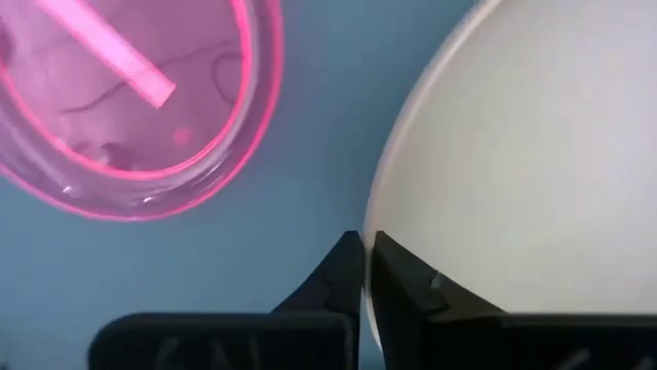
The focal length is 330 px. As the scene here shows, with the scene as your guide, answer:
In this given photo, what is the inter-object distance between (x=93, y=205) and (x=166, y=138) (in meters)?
0.055

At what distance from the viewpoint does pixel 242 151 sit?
0.157m

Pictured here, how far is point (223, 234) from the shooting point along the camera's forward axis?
6.72 inches

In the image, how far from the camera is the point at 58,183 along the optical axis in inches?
6.69

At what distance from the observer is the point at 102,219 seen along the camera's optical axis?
17.4 cm

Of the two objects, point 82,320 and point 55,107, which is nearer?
point 55,107

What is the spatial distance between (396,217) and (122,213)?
0.143 metres

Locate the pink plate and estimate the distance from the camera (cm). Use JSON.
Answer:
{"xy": [134, 103], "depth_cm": 15.7}

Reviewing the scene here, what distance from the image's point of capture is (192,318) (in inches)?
1.40

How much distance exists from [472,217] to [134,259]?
0.170 m

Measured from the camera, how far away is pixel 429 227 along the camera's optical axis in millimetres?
108

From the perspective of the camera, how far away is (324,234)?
164 millimetres

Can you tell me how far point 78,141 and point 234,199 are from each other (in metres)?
0.083

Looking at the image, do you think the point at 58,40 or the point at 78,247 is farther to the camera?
the point at 78,247

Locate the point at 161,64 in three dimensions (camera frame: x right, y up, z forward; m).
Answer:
(-0.077, 0.056, 0.152)

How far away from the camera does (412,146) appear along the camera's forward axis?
9.8 cm

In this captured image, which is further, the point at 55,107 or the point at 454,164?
the point at 55,107

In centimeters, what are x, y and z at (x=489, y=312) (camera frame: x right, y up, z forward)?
(2.7, -2.2, 5.7)
